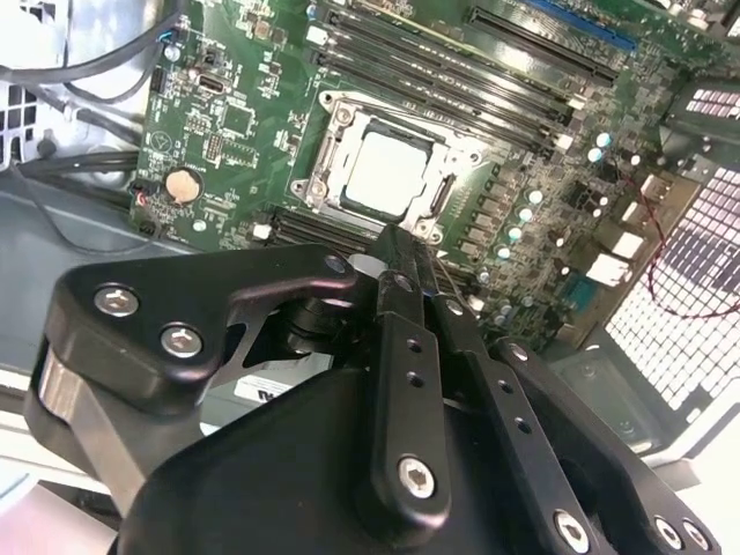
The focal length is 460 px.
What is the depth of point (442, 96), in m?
0.26
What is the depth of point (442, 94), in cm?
26.3
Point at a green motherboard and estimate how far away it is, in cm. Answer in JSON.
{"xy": [487, 126], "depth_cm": 27.2}
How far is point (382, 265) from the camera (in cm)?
13.6
